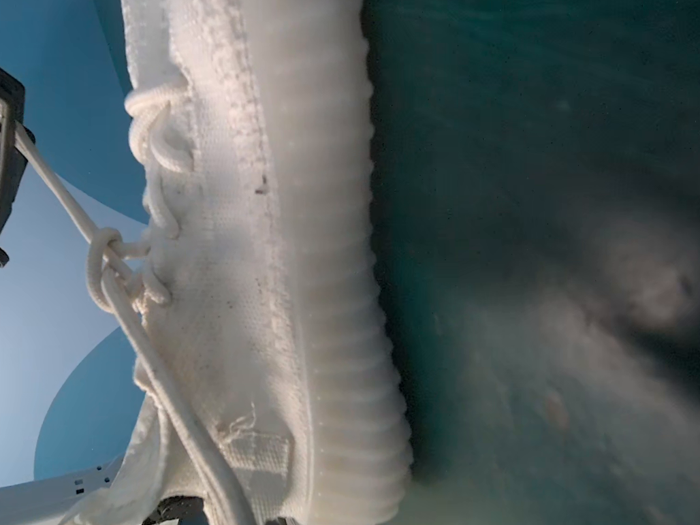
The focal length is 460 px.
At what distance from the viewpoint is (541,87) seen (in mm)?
76

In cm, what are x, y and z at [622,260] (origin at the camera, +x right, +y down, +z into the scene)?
(3.7, 0.0, 7.5)

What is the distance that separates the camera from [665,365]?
0.075 meters

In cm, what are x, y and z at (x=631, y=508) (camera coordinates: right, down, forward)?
(4.5, 3.9, 8.8)

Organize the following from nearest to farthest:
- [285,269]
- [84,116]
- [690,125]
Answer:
[690,125] → [285,269] → [84,116]

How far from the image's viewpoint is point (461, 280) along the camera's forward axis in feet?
0.348

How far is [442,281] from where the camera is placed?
112 millimetres

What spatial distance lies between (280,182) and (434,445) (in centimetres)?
8.5

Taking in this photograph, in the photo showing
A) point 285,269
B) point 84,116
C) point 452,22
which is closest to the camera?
point 452,22

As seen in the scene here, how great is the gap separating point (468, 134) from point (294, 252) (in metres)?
0.045

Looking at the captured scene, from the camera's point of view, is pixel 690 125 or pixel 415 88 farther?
pixel 415 88

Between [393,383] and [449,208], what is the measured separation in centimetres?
5.6

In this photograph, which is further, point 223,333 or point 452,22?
point 223,333

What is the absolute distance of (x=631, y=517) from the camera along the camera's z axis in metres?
0.089

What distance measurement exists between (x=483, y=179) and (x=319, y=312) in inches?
1.96

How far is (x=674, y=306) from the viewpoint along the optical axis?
7.1cm

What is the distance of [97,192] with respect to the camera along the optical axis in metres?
0.648

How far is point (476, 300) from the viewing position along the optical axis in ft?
0.341

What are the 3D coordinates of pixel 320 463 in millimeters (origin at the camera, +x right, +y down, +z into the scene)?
(-10, 55, 134)

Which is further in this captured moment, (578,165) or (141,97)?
(141,97)

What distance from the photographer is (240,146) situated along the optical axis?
10.8cm

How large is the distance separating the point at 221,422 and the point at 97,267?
57 millimetres

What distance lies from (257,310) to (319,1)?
0.234 feet
